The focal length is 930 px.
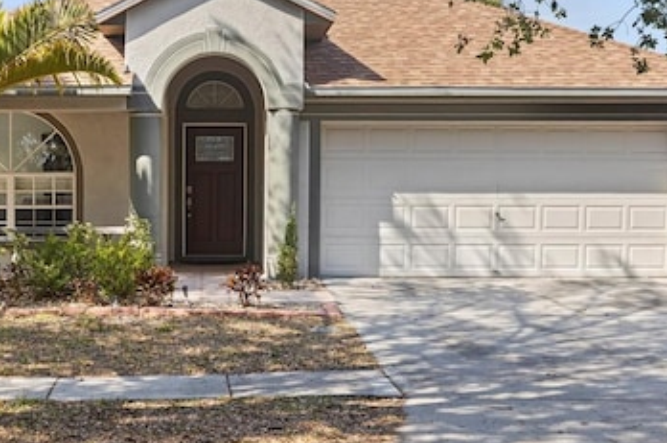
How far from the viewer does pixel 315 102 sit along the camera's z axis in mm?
13625

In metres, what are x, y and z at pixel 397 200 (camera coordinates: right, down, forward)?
(0.97, -0.32, 14.14)

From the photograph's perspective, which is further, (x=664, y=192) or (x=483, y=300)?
(x=664, y=192)

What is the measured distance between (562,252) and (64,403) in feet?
30.7

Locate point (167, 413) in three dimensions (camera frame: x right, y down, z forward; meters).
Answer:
(-1.18, 1.36, 6.65)

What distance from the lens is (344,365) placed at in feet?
27.1

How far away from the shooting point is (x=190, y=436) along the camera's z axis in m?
6.07

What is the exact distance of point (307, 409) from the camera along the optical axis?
6806 mm

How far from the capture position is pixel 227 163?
15.5m

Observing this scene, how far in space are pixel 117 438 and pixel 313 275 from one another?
8.01 m

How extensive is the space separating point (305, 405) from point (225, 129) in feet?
30.1

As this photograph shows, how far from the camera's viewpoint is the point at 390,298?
12.3 metres

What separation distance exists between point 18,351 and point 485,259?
7.80 meters

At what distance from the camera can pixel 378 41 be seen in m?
15.2

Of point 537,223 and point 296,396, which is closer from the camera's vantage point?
point 296,396

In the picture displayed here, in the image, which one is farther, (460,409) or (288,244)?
(288,244)

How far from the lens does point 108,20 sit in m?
13.2

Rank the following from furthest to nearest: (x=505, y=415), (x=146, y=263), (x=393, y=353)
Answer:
(x=146, y=263)
(x=393, y=353)
(x=505, y=415)

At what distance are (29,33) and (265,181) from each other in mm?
4127

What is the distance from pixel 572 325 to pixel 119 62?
7.56 metres

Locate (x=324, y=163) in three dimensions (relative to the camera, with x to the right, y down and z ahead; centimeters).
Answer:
(-13, -87, 1399)

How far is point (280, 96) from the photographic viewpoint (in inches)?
527

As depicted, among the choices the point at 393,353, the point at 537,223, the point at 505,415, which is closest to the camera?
the point at 505,415
